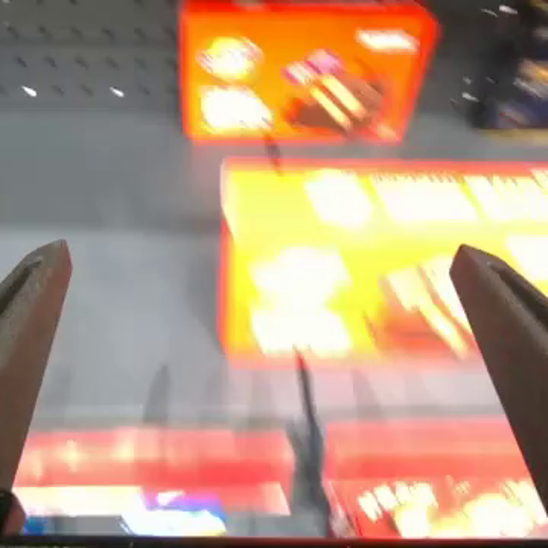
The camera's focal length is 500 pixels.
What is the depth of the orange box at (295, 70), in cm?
39.9
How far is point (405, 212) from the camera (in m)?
0.24
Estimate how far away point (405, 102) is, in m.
0.42
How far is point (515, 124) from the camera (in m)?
0.44
